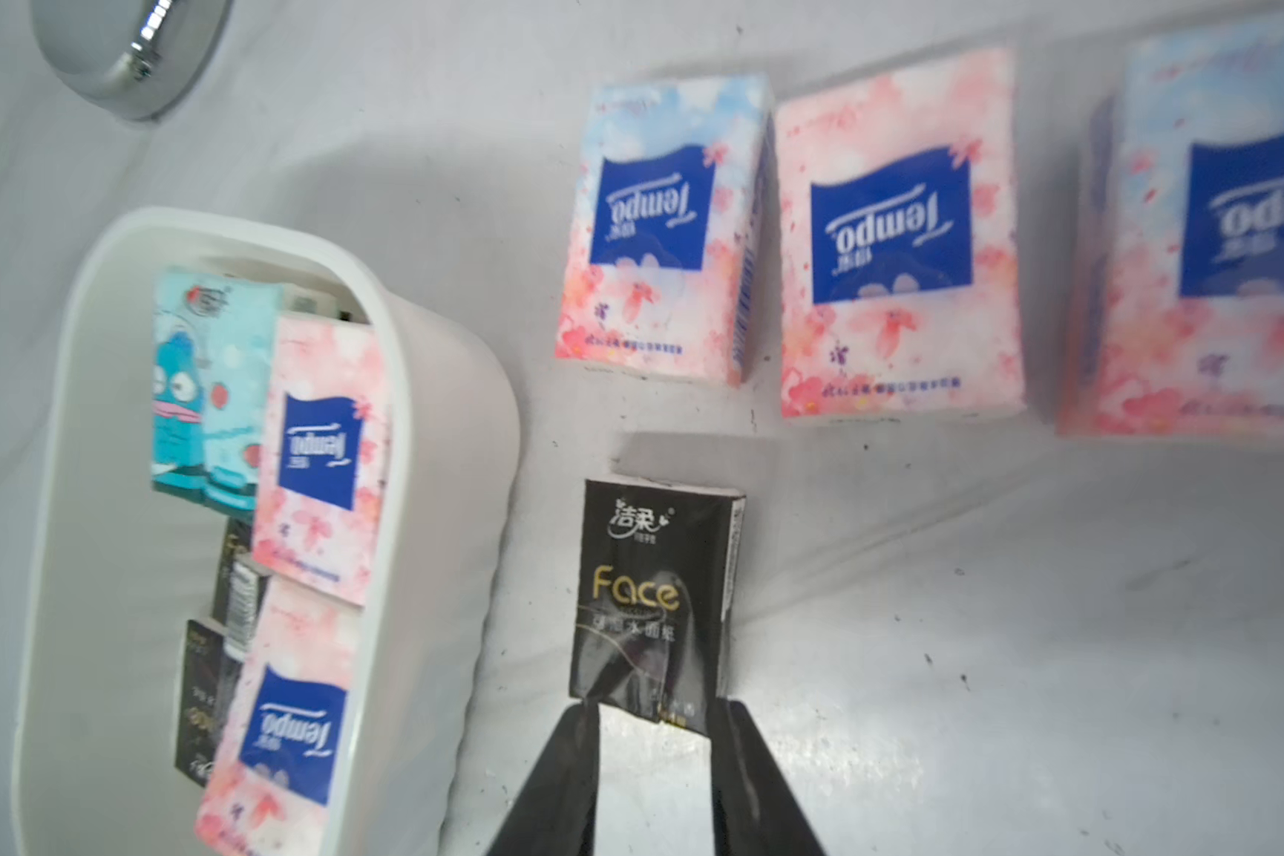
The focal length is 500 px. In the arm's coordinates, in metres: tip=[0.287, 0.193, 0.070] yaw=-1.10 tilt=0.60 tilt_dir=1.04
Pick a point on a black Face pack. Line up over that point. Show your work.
Black Face pack: at (661, 533)
Going straight down, the gripper lands at: (712, 655)
Error right in the picture ≈ -0.014 m
Error up in the picture ≈ 0.030 m
Picture right, in the arm's axes = (cos(yaw), sin(yaw)) = (cos(-1.10), sin(-1.10)) = (0.454, -0.891)
Picture up, in the arm's axes = (-sin(yaw), cos(yaw)) = (0.891, 0.454)
Move = error right × picture right + error up × picture up = -0.014 × (0.454, -0.891) + 0.030 × (0.891, 0.454) = (0.020, 0.026) m
Target = tip + move = (0.287, 0.193) + (0.020, 0.026) = (0.307, 0.219) m
Length of the move = √(0.020² + 0.026²) = 0.033 m
Lined up before the move (within 0.02 m)? 0.033 ≥ 0.02, so no
